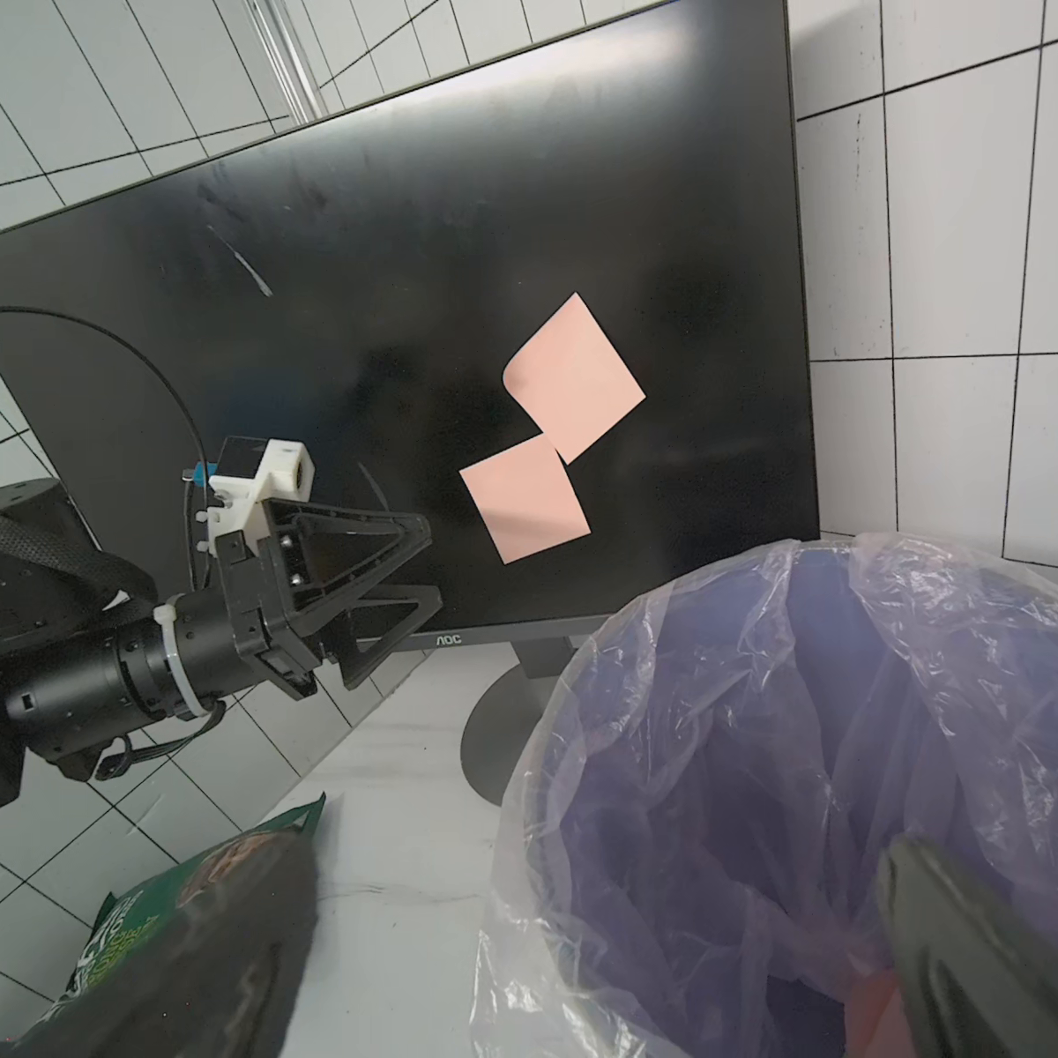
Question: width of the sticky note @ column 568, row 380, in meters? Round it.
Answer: roughly 0.07m

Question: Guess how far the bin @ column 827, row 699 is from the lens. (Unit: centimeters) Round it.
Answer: 36cm, roughly.

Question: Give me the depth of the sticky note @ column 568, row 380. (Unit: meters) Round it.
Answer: Around 0.40m.

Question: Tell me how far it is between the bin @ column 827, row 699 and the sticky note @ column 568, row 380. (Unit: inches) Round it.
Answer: It comes to 10in.

